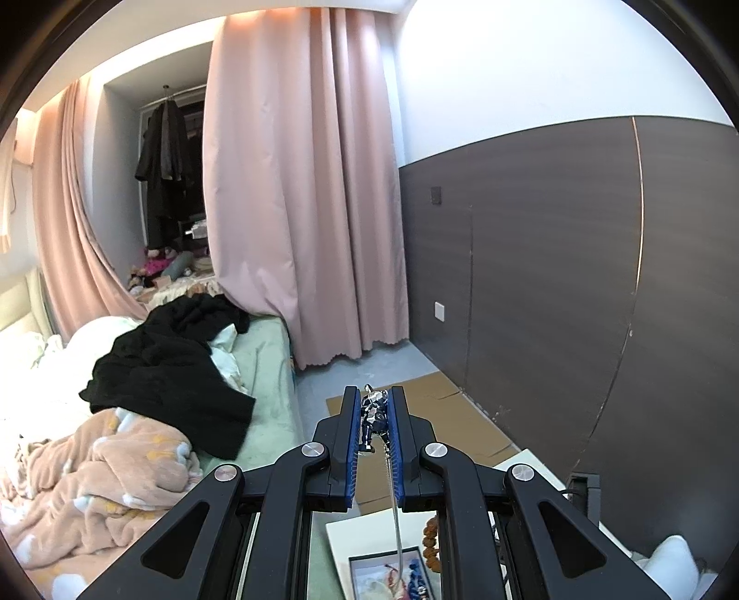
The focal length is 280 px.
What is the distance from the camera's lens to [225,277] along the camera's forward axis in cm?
123.2

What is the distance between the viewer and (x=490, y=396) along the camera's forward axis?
3.824 ft

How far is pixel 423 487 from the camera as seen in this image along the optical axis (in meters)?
0.07

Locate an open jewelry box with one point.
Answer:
(384, 573)

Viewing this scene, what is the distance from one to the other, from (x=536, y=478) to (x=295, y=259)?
1475 mm

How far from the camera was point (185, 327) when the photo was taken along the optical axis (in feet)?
3.17

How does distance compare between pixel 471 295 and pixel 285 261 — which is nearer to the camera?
pixel 471 295

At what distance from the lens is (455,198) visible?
1.15 meters

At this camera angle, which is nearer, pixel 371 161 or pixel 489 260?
pixel 489 260

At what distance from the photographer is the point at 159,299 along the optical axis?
1.36m

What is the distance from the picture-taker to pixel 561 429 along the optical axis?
0.76m

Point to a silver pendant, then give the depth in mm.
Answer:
[373,413], 112 mm

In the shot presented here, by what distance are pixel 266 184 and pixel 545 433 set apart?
163.6cm

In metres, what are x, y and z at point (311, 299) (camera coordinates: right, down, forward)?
(-0.321, -0.112, 1.496)

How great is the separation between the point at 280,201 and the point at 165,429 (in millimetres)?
1161

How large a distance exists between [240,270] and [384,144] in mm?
1076

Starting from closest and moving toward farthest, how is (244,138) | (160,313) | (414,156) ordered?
(160,313), (244,138), (414,156)

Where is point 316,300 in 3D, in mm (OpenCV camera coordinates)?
(-301, -109, 1523)

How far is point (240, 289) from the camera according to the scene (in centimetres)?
128.1
